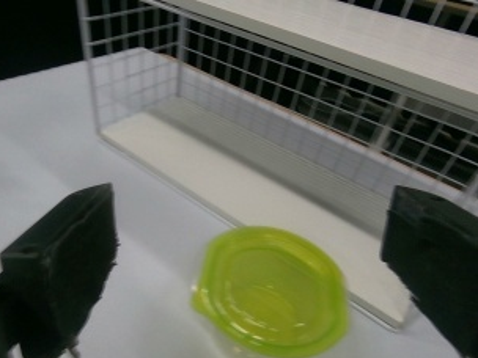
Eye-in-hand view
**Tell me the width of the translucent lime-green lid near (268, 295) in the real world.**
That'd be about 0.103m.

**i need the depth for the translucent lime-green lid near (268, 295)**
The translucent lime-green lid near (268, 295) sits about 0.245m away.

